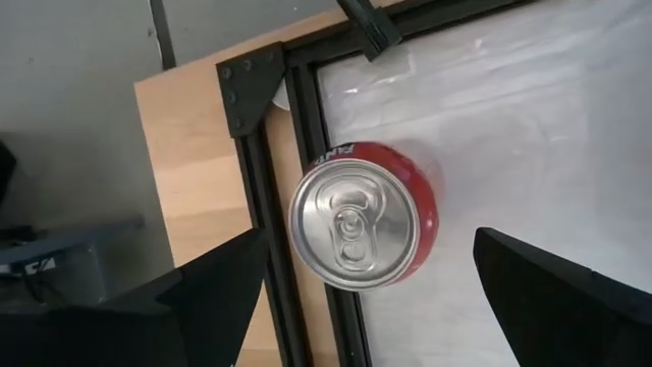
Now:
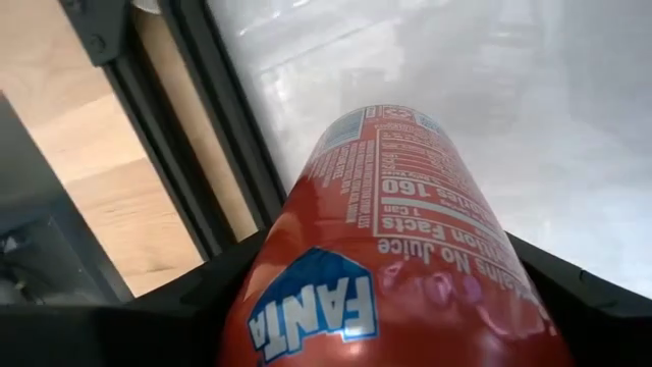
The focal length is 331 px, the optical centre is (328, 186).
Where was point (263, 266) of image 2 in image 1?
on the gripper
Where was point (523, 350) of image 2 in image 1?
on the gripper
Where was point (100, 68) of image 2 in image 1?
[233, 139]
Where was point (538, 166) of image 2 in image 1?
hidden
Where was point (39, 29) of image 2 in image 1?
[193, 106]
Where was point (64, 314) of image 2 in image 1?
on the gripper
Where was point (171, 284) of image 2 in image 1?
on the gripper
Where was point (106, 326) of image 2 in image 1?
on the gripper
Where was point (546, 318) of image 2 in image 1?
on the gripper
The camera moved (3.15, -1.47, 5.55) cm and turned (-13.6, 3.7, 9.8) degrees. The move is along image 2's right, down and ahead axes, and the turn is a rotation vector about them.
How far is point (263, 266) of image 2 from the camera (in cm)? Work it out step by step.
Same point in image 1: it moves with the camera, so can't triangulate
Depth ≈ 6.5 cm
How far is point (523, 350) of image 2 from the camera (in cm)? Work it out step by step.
Same point in image 1: it moves with the camera, so can't triangulate
Depth ≈ 5.0 cm
